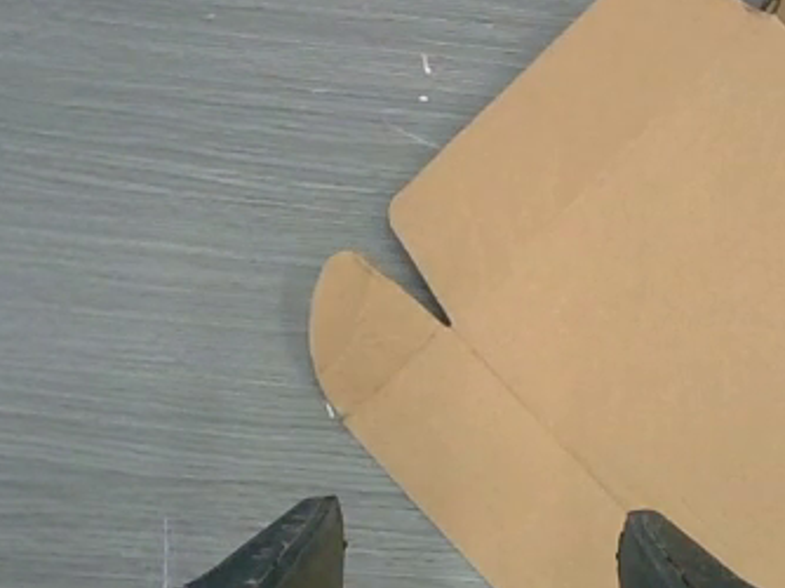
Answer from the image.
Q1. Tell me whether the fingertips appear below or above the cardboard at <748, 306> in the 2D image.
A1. below

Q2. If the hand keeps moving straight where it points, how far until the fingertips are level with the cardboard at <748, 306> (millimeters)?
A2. 185 millimeters

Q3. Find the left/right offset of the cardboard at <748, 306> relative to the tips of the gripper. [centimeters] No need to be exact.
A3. right 11 centimeters

